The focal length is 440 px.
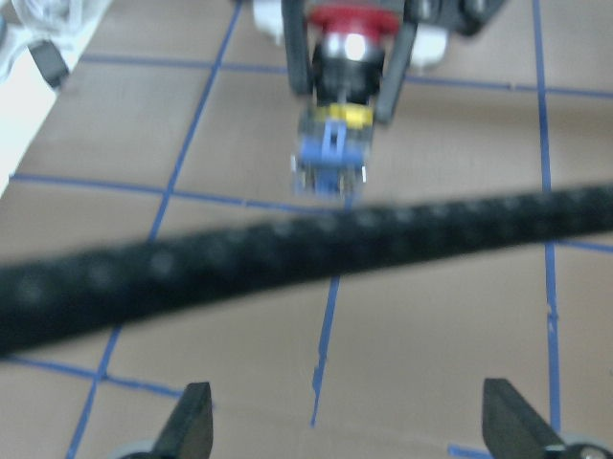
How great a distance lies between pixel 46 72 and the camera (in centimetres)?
76.5

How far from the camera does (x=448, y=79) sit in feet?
2.086

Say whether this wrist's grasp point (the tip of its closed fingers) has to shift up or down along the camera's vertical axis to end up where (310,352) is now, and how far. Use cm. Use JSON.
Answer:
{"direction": "down", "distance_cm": 7.5}

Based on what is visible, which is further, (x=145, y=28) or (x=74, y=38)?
(x=74, y=38)

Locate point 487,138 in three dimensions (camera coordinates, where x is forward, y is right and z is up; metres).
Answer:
(0.588, 0.235, 0.123)

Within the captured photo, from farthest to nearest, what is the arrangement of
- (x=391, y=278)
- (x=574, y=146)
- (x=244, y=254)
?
(x=574, y=146), (x=391, y=278), (x=244, y=254)

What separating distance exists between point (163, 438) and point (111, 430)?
0.422m

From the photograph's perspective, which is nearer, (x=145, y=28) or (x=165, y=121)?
(x=165, y=121)

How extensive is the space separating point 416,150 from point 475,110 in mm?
107

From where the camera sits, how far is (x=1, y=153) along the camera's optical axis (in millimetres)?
700

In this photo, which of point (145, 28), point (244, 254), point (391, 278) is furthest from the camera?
point (145, 28)

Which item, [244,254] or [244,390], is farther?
[244,390]

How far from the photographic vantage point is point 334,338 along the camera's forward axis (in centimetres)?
48.9

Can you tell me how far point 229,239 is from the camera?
10.3 centimetres

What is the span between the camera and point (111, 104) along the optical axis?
0.667 m

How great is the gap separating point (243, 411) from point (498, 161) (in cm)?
43.2

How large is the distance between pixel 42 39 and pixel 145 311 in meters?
0.923

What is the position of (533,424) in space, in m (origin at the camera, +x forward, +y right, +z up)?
(0.115, 0.059, -0.050)

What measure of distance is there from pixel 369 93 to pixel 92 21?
0.778 m

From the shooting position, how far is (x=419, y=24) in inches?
8.52

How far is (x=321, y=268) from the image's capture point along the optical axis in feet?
0.365

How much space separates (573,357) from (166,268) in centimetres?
49.3

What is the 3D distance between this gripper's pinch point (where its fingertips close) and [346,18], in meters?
0.192

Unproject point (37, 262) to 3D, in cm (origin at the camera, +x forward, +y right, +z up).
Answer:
(8.9, -5.4, -0.6)

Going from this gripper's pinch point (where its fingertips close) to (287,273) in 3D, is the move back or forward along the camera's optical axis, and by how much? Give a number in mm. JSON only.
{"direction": "back", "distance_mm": 53}

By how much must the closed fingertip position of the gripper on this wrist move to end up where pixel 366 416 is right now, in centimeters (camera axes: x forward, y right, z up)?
(29.2, 4.6, -13.2)

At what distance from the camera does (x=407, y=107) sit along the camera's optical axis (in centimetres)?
62.0
